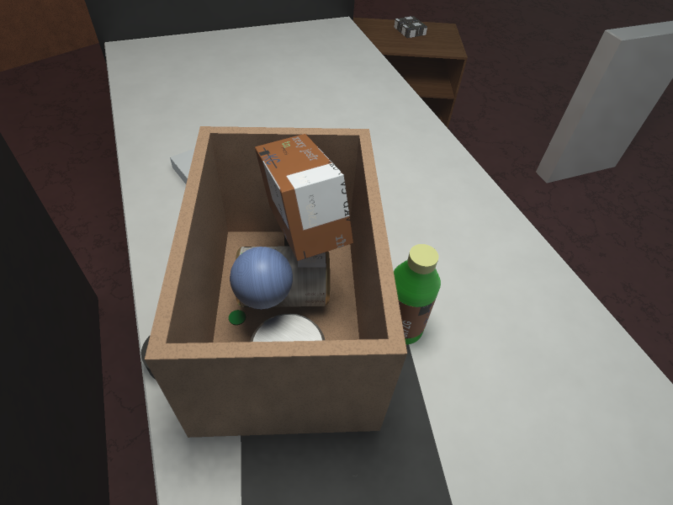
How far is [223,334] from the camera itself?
0.550 meters

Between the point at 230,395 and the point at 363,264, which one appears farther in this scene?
the point at 363,264

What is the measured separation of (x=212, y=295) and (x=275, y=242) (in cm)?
14.0

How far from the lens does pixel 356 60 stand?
1.016 meters

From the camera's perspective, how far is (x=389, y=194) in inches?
28.94

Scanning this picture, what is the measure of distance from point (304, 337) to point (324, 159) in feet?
0.646

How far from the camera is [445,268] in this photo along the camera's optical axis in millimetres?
641

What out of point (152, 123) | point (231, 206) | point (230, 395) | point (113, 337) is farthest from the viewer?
point (113, 337)

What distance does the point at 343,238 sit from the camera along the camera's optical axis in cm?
47.6

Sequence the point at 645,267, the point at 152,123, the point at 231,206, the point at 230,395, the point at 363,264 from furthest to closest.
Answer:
the point at 645,267 → the point at 152,123 → the point at 231,206 → the point at 363,264 → the point at 230,395

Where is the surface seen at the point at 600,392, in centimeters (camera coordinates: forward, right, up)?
(53.2, 30.5, -16.2)

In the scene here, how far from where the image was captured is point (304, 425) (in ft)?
1.526

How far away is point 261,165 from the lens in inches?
20.48

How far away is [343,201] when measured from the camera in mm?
453

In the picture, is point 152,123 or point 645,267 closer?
point 152,123

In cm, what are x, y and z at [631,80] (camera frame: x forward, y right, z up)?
(181.3, 116.3, 67.9)

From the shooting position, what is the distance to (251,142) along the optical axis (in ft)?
1.786

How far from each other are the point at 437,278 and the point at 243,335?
0.239m

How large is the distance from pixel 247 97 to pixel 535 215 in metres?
1.520

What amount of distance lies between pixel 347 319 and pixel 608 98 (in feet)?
5.932

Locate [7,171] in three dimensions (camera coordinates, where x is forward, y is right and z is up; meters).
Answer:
(1.067, -0.765, 0.189)

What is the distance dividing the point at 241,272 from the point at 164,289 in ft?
0.306
